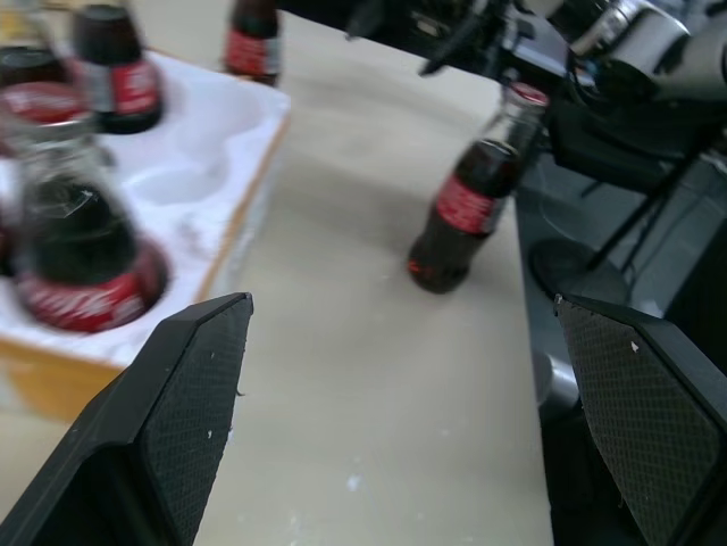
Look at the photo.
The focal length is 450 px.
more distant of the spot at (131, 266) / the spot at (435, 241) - the spot at (435, 241)
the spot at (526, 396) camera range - 0.339 m
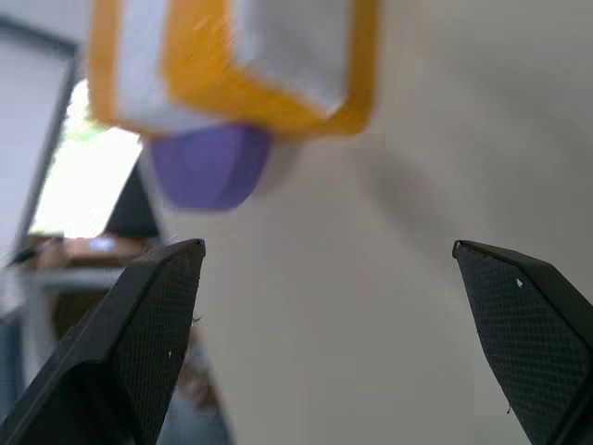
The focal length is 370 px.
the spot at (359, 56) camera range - 0.200 m
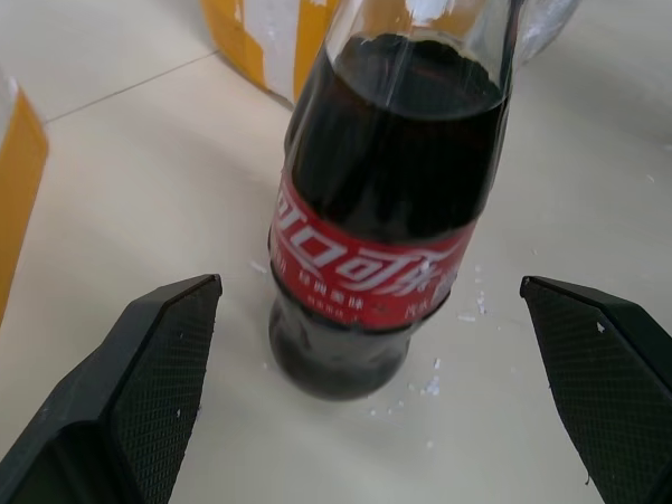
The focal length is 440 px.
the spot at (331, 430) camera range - 0.168 m
